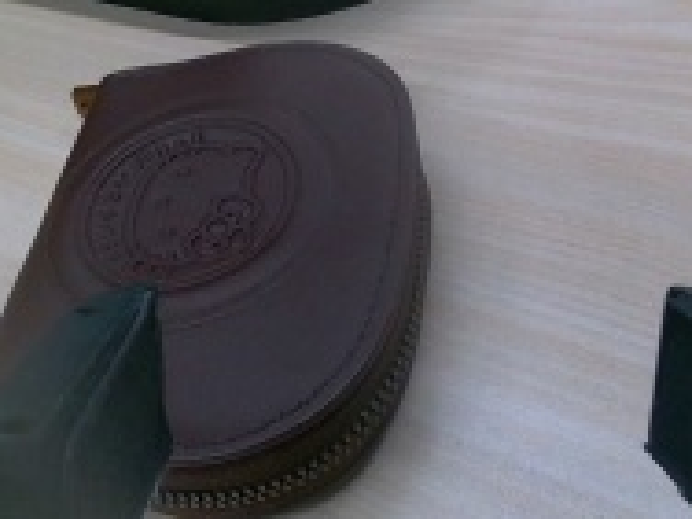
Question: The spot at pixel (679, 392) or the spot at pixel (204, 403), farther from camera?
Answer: the spot at pixel (204, 403)

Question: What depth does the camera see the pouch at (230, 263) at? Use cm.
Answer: 15.4 centimeters

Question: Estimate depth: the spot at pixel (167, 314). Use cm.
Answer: 15.0 centimeters

